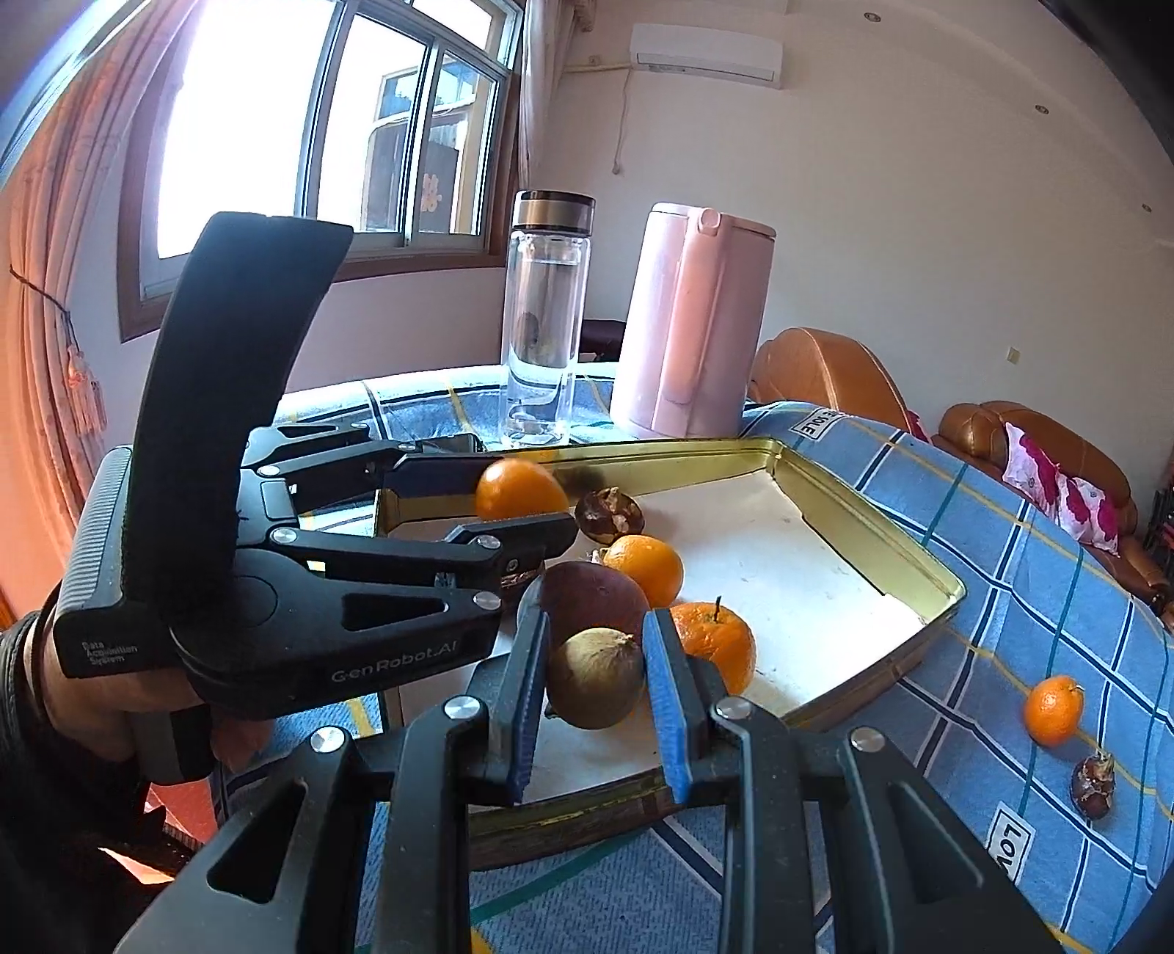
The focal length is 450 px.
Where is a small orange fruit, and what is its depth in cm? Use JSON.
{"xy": [511, 488], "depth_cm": 17.3}
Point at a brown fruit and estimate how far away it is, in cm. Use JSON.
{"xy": [596, 671], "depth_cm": 10.8}
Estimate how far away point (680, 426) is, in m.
0.406
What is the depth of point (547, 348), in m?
0.337
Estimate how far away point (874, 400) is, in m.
1.071
